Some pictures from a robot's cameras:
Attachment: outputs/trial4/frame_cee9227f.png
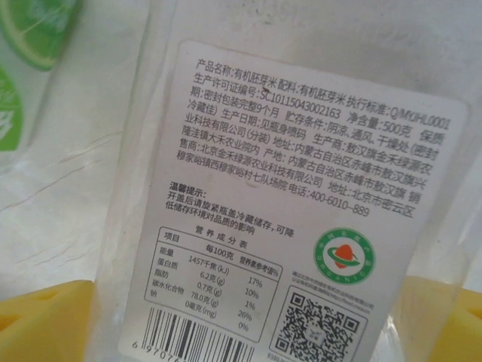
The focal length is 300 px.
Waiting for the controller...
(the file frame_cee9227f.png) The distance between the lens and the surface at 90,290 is 9.0 centimeters.
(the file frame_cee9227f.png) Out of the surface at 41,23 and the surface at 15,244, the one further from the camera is the surface at 15,244.
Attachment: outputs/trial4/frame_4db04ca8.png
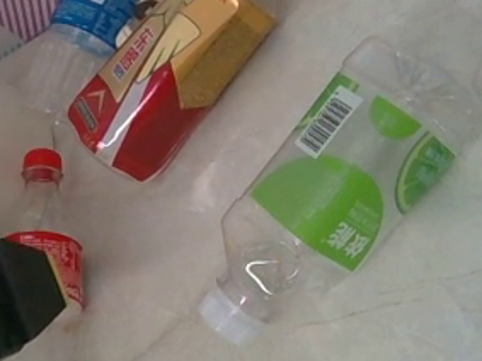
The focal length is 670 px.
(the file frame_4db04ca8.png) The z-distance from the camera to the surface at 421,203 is 34.4 centimeters.
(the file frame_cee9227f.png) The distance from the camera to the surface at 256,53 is 11.3 centimeters.
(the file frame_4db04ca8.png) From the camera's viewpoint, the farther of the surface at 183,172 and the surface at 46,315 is the surface at 183,172.
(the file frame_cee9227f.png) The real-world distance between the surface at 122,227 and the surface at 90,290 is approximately 4.7 centimeters.
